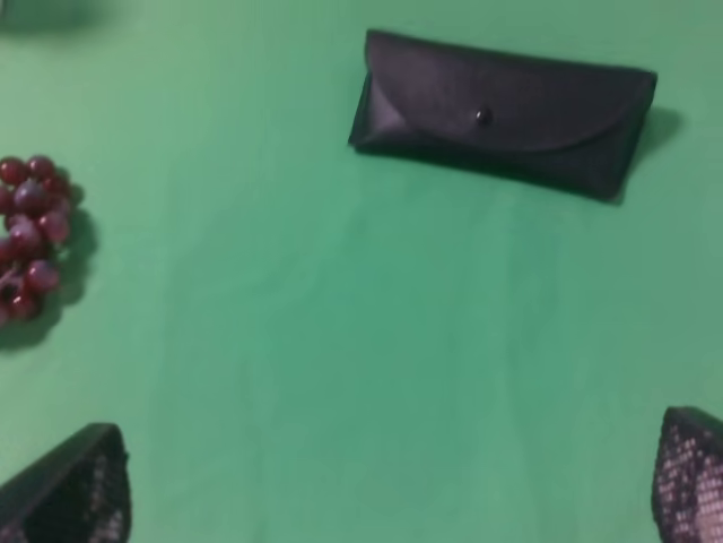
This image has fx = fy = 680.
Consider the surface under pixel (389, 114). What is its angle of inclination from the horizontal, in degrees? 35°.
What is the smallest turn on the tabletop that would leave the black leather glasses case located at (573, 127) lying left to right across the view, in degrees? 18°.
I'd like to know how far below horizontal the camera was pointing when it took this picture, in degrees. 62°.
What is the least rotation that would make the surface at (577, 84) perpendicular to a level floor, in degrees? 75°.
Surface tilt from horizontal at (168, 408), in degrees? 0°.
